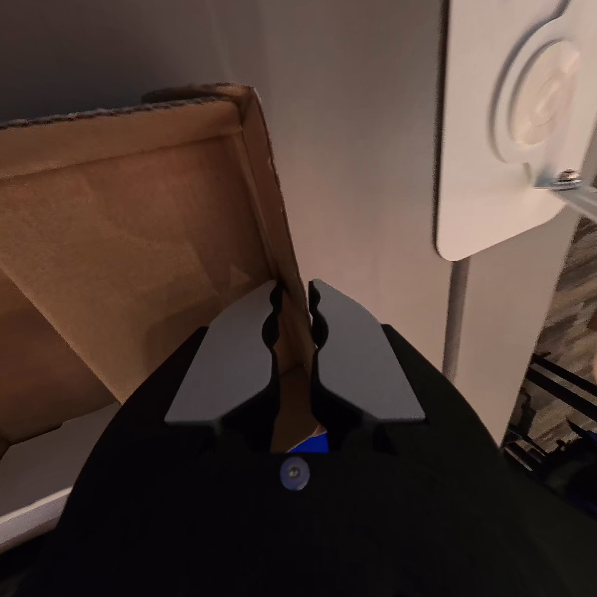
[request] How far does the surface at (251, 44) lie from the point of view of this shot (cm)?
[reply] about 12.7 cm
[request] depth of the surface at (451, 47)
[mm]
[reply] about 155 mm
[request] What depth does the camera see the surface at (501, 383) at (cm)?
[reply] about 40.5 cm
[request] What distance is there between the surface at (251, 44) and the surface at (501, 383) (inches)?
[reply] about 20.5 in
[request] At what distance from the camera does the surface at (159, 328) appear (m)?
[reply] about 0.121 m
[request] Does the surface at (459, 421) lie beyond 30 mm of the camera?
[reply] yes
